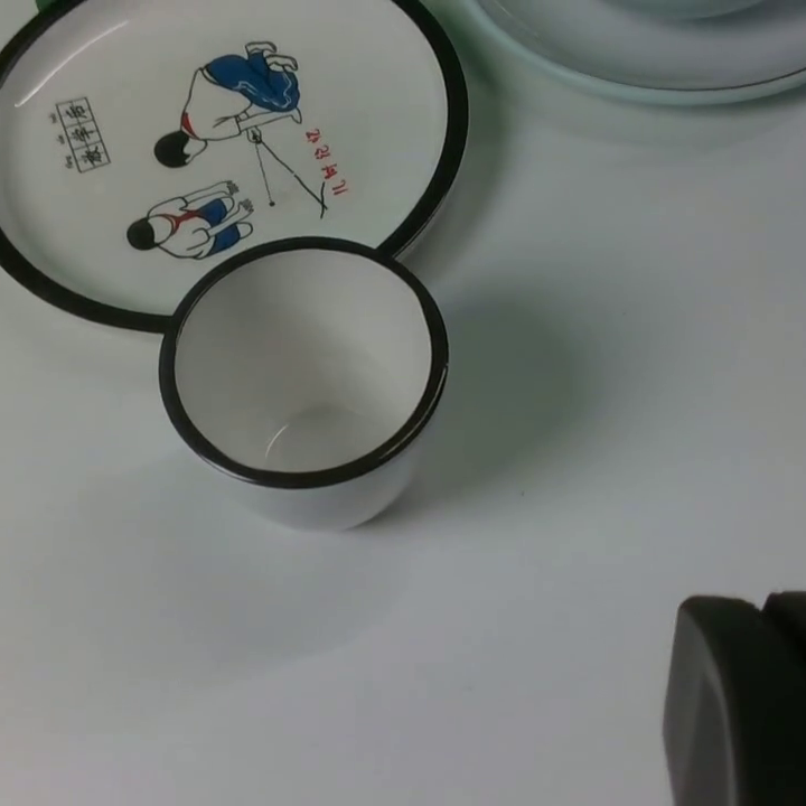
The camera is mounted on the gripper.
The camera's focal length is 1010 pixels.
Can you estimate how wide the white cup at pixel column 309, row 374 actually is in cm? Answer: 7.5
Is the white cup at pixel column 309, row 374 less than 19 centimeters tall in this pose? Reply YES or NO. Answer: YES
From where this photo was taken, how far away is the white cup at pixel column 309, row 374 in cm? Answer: 32.2
